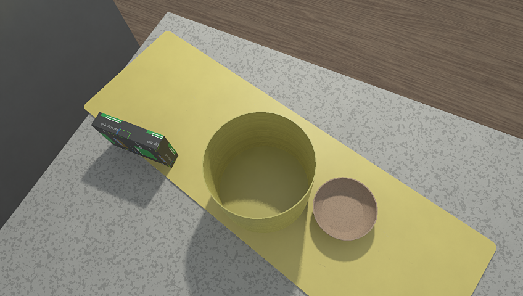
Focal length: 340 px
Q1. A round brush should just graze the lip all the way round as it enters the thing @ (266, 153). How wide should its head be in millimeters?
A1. 140 millimetres

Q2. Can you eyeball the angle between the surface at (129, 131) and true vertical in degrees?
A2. 90 degrees

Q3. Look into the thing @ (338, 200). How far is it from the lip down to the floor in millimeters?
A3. 24 millimetres

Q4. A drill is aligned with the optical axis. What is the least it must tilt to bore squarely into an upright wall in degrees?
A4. 66 degrees

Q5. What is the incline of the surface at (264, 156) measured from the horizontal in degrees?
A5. 0 degrees

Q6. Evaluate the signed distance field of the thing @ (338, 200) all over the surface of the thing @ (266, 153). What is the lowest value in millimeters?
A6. 7 millimetres

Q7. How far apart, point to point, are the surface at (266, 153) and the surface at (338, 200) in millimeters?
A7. 132 millimetres

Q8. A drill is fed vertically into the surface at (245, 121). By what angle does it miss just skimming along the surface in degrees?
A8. 0 degrees

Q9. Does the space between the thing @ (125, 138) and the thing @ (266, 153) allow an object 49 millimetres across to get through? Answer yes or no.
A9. yes

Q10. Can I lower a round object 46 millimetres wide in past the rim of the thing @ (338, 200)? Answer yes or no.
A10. yes

